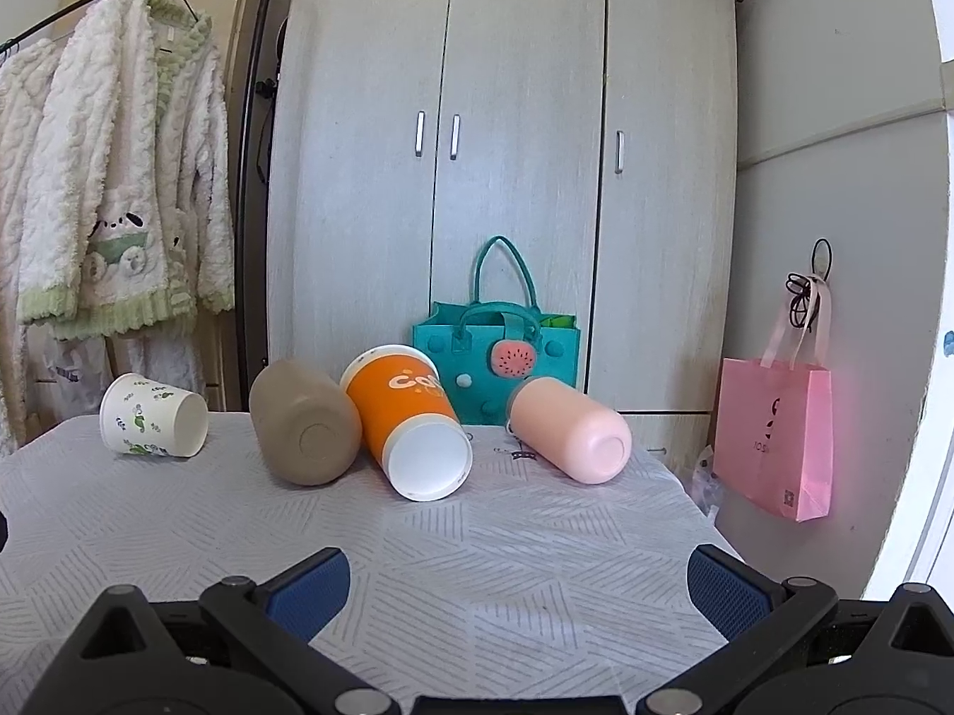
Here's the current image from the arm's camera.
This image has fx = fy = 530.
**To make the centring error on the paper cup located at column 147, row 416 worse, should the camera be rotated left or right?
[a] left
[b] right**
[b] right

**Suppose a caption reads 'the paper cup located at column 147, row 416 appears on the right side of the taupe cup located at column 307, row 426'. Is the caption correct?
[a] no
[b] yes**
[a] no

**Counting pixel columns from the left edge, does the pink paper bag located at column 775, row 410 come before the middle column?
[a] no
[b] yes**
[a] no

